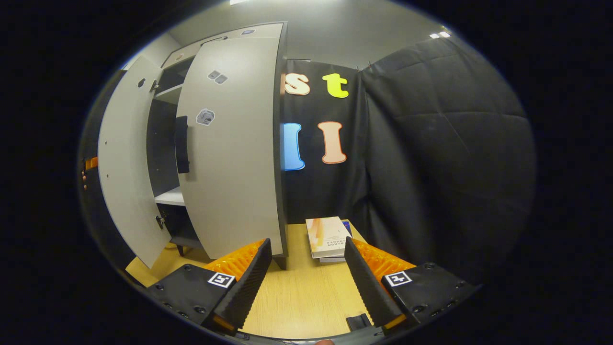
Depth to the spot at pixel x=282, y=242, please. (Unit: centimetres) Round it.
43 cm.
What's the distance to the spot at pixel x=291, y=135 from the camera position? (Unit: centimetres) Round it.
80 cm.
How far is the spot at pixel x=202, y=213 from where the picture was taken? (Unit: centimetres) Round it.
35 cm.
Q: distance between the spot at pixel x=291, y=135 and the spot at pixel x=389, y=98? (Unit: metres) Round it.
0.68 m.
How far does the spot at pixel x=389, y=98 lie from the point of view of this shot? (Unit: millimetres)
749 mm.
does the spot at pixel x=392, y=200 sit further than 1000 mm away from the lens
No.
